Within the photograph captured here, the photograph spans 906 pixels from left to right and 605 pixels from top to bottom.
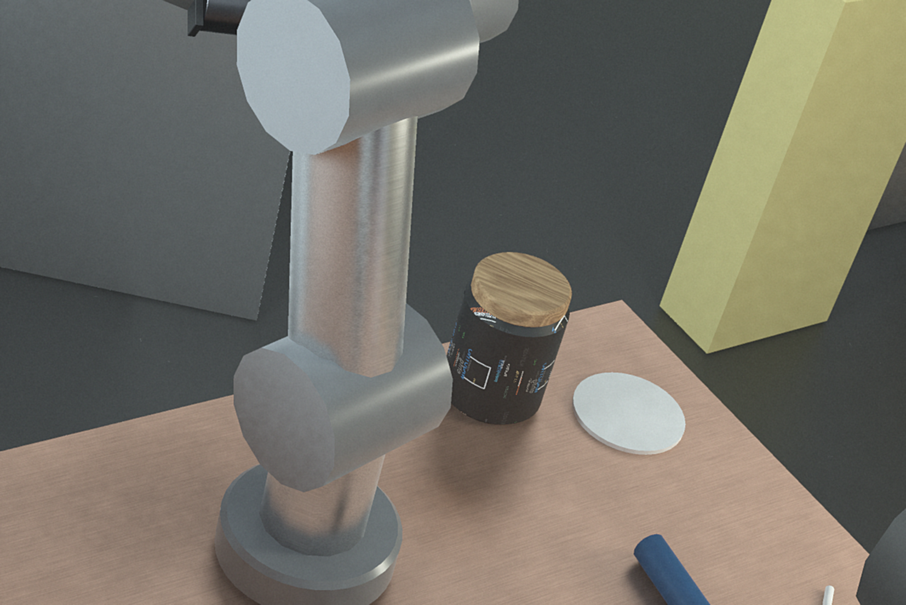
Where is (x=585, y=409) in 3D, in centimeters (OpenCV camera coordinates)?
(10.4, 8.4, 141.8)

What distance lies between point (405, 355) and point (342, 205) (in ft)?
0.41

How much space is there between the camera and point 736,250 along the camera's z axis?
2510mm

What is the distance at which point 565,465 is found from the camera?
1.37 meters

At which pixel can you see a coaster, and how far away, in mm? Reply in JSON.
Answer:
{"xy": [628, 413], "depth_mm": 1426}

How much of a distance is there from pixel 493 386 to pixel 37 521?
352 millimetres

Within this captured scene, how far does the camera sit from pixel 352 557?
1194 millimetres

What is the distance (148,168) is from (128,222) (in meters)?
0.09

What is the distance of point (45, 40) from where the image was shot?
220.0cm

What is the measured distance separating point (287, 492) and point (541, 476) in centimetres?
25.5

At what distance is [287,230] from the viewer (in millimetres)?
2621

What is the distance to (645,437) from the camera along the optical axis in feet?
4.62

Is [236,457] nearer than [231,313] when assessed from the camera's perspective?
Yes

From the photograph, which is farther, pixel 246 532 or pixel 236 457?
pixel 236 457

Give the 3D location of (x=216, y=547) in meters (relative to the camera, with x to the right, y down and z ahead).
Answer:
(-0.158, 0.164, 1.209)

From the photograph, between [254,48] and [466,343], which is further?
[466,343]

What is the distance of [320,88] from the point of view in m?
0.99

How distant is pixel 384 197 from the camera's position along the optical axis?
1.05 m
